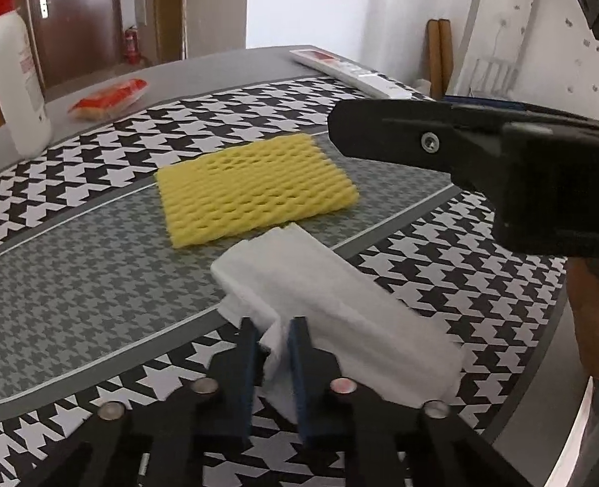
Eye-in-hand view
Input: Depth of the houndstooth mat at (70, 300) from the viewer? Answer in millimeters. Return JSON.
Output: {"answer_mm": 120}
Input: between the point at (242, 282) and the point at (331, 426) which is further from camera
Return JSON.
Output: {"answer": "point at (242, 282)"}
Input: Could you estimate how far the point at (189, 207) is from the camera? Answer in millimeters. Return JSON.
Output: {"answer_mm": 152}
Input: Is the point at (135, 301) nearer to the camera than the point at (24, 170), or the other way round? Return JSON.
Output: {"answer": "point at (135, 301)"}
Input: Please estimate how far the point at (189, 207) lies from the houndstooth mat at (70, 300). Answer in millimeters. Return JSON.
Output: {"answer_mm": 81}
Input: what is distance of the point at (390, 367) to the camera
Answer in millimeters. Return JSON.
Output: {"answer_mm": 116}
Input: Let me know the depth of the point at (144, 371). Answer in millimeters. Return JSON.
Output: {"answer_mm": 107}
